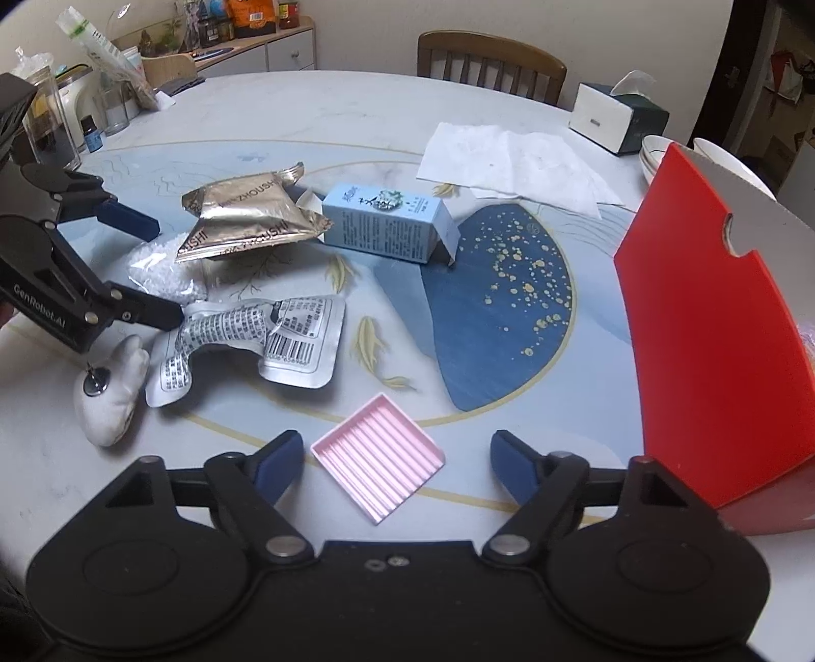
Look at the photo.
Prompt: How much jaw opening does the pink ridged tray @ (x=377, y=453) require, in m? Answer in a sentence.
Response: Measured across, the pink ridged tray @ (x=377, y=453) comes to 0.043 metres.

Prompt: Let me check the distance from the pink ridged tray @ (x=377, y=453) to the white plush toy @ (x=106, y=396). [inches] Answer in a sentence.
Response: The distance of the pink ridged tray @ (x=377, y=453) from the white plush toy @ (x=106, y=396) is about 5.3 inches.

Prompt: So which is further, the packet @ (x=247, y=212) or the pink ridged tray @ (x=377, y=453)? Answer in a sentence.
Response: Of the packet @ (x=247, y=212) and the pink ridged tray @ (x=377, y=453), the one sitting further away is the packet.

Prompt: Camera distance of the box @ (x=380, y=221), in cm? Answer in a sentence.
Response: From the viewpoint of this photo, the box @ (x=380, y=221) is 21.9 centimetres away.

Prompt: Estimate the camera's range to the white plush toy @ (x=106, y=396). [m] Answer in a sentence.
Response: From where the picture was taken, the white plush toy @ (x=106, y=396) is about 0.142 metres away.

